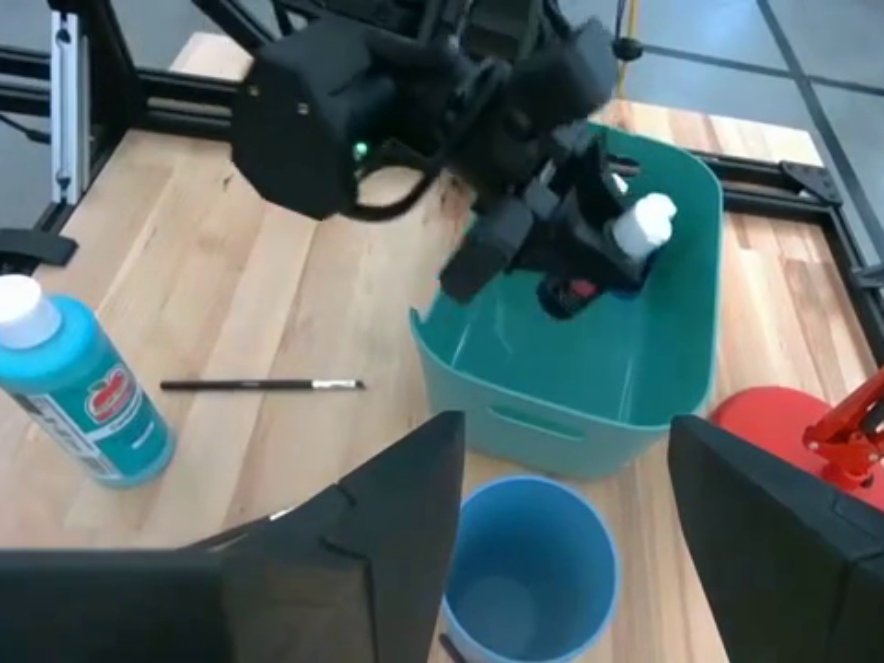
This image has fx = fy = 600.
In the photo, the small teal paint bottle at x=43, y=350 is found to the left of the gripper.
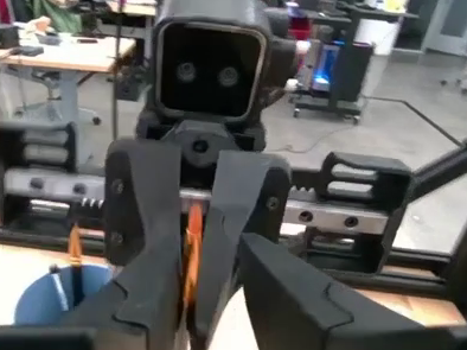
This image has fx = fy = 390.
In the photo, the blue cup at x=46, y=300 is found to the left of the gripper.
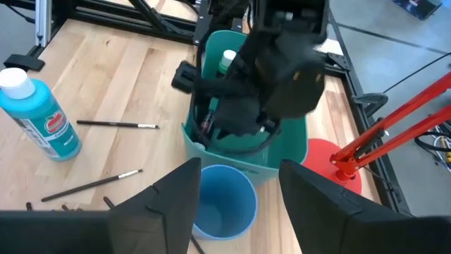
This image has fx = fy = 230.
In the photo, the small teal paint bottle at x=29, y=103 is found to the left of the gripper.
